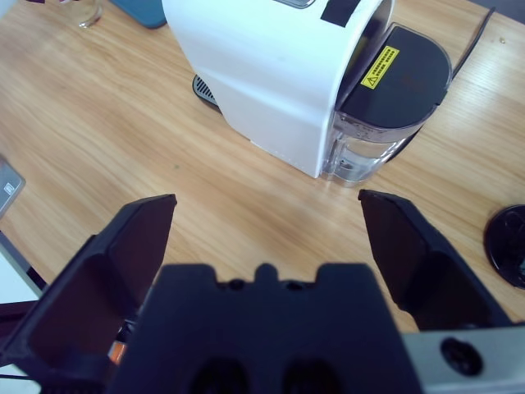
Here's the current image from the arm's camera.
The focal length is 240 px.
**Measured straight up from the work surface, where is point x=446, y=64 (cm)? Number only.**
16.7

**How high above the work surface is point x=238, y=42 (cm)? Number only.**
18.8

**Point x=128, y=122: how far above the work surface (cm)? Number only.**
0.0

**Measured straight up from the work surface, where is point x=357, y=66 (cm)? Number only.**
17.0

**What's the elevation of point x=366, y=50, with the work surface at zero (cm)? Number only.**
17.0

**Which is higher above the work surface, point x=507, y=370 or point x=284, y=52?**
point x=507, y=370

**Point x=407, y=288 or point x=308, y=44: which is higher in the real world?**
point x=407, y=288

